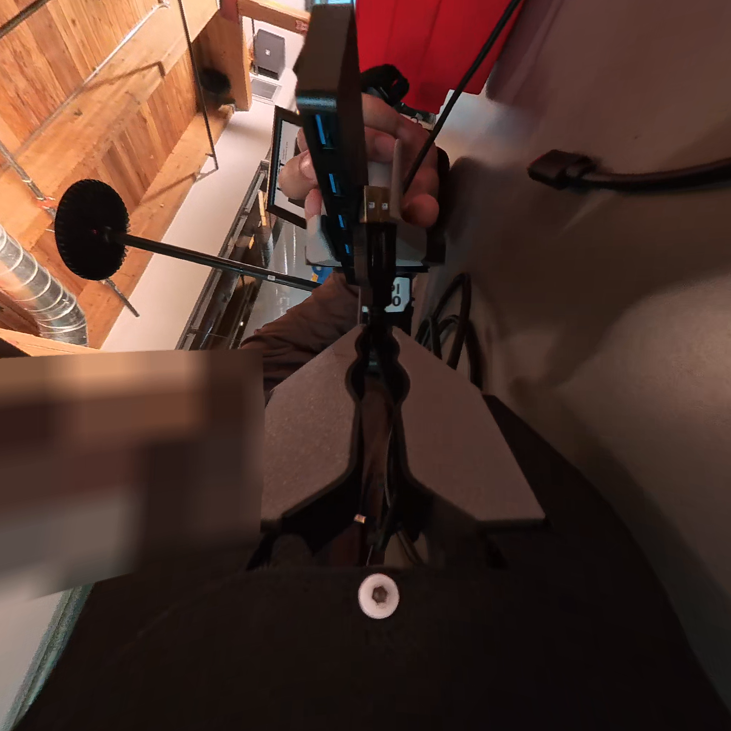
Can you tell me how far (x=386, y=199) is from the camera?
0.400ft

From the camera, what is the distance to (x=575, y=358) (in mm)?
97

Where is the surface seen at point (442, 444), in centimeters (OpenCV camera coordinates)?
(1.8, 1.8, 7.9)

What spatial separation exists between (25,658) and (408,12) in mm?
4181

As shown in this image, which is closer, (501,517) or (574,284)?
(501,517)

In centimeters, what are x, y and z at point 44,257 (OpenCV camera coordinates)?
(-268.3, -91.1, 298.1)

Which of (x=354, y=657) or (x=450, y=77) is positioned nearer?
(x=354, y=657)

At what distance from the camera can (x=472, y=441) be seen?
80 mm

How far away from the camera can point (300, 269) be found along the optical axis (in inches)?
194.25

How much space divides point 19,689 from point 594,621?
421.5cm

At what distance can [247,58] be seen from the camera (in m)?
4.667

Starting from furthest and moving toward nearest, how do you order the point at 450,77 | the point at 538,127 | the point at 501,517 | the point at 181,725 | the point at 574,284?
the point at 450,77
the point at 538,127
the point at 574,284
the point at 501,517
the point at 181,725

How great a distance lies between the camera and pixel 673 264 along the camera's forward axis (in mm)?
73

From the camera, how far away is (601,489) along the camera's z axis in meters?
0.079

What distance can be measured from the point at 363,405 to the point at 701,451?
0.421 meters

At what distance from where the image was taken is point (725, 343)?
59mm

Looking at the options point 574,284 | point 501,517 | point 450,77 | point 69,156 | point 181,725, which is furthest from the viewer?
point 69,156

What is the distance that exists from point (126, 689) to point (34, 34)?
13.849ft

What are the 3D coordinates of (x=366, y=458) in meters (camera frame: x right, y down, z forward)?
(0.003, 0.117, 0.432)

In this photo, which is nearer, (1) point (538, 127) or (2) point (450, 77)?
(1) point (538, 127)

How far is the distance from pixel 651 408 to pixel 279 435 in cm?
8.3

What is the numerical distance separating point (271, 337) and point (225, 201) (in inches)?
187.42

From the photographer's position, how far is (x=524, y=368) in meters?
0.122
